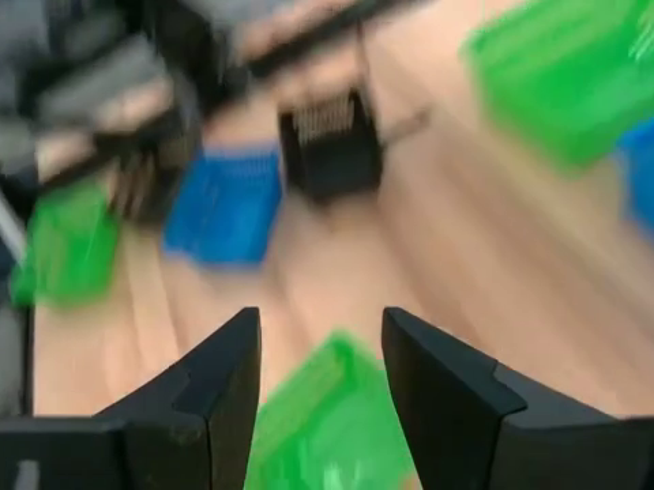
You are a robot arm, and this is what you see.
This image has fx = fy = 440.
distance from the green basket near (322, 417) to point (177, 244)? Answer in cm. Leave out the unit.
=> 26.0
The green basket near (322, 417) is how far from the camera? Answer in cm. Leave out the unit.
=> 40.1
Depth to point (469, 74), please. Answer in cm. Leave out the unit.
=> 59.4
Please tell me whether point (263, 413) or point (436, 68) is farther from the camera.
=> point (436, 68)
